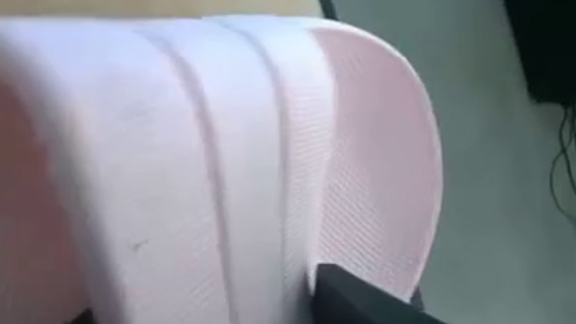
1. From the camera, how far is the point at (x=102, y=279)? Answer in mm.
73 mm.
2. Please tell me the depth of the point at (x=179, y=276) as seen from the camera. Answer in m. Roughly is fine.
0.08 m.
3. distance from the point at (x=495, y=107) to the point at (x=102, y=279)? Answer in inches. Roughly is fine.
84 in.
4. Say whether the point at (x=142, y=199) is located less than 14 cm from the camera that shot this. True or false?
True.
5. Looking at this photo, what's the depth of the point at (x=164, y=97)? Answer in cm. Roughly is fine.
8 cm.
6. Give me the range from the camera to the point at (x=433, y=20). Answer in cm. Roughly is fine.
187 cm.
